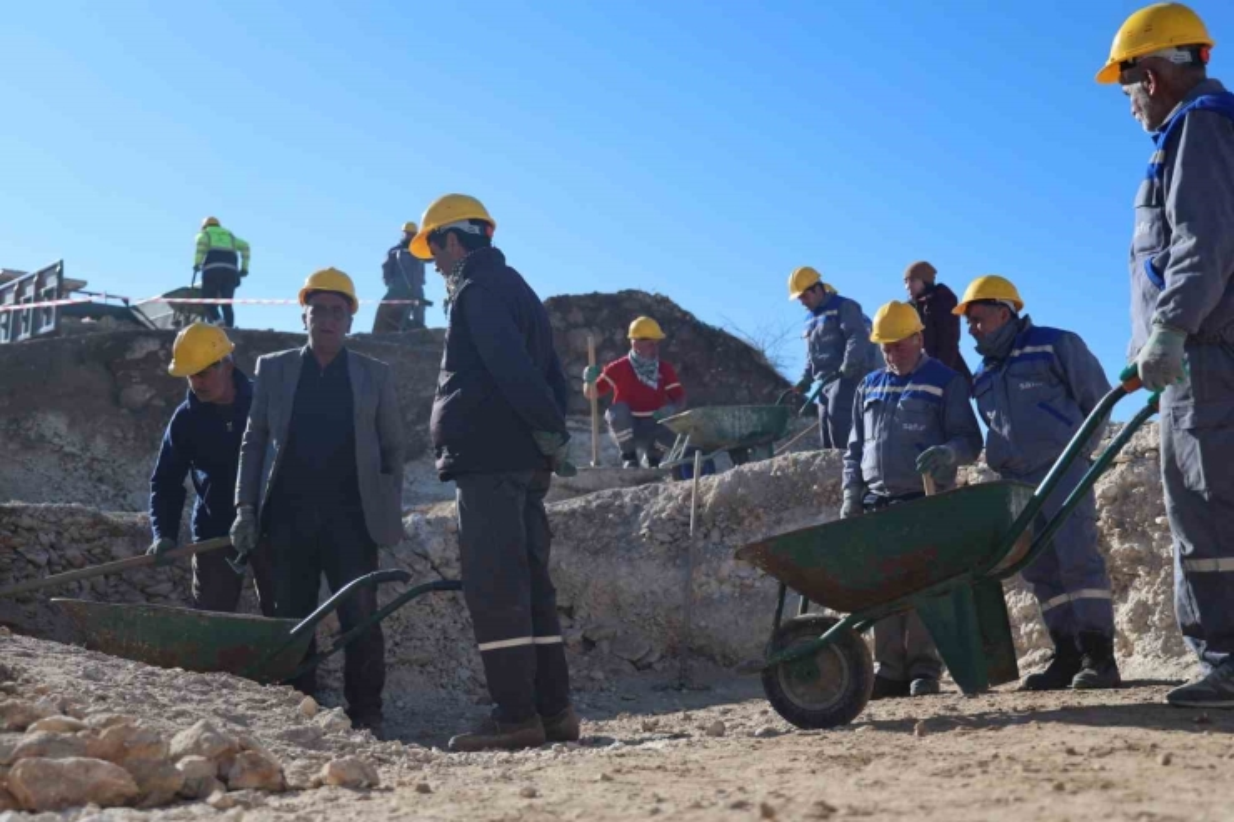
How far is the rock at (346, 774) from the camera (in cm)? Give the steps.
Edges: (321, 771), (379, 779)
True size: about 14.7 cm
Size in pixels = sqrt((379 - 321)^2 + (779 - 771)^2) = 59 px
Focal length: about 1390 px
Distance = focal length * true size / size in pixels = 1390 * 14.7 / 59 = 346.3 cm
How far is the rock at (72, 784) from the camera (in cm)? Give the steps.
Edges: (6, 784), (136, 784)
True size: about 29.9 cm
Size in pixels = 136 - 6 = 130 px
Distance = focal length * true size / size in pixels = 1390 * 29.9 / 130 = 319.7 cm
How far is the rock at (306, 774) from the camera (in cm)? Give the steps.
Edges: (284, 772), (321, 772)
True size: about 9.3 cm
Size in pixels = 321 - 284 = 37 px
Distance = focal length * true size / size in pixels = 1390 * 9.3 / 37 = 349.4 cm
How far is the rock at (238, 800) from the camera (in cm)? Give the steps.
Edges: (205, 800), (264, 801)
True size: about 13.9 cm
Size in pixels = sqrt((264 - 205)^2 + (801 - 800)^2) = 59 px
Distance = focal length * true size / size in pixels = 1390 * 13.9 / 59 = 327.5 cm
